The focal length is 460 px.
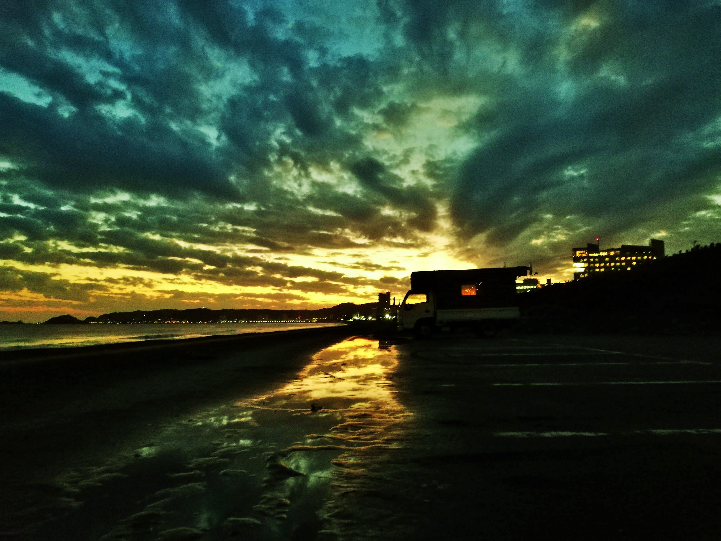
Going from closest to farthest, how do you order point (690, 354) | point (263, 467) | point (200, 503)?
point (200, 503), point (263, 467), point (690, 354)

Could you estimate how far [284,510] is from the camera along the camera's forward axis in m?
3.28

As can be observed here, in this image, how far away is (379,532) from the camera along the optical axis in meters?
2.92

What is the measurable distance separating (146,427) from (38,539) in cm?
331

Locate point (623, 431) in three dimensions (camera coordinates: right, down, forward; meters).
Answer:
(3.11, 1.90, 5.41)

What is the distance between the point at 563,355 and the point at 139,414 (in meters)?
13.3

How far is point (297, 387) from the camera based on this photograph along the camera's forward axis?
970 centimetres

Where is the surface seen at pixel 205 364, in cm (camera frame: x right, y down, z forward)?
(-504, 304, 1488)

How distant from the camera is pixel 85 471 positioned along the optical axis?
4266 millimetres

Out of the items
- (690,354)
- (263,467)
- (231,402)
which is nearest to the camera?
(263,467)

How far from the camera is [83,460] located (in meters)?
4.65

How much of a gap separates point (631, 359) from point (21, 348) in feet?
115

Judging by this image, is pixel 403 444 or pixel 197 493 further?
pixel 403 444

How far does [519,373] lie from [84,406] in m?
9.12

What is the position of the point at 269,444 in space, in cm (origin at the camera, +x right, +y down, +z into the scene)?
(-102, 195, 514)

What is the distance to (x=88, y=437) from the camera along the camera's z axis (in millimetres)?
5590

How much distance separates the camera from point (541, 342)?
22516 millimetres

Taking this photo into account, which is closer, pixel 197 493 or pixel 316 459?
pixel 197 493

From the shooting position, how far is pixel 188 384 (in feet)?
33.6

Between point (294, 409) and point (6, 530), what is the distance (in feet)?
14.3

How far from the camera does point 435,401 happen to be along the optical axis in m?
7.56

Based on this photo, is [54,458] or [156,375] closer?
[54,458]

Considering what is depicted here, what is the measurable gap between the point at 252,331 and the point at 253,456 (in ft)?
187
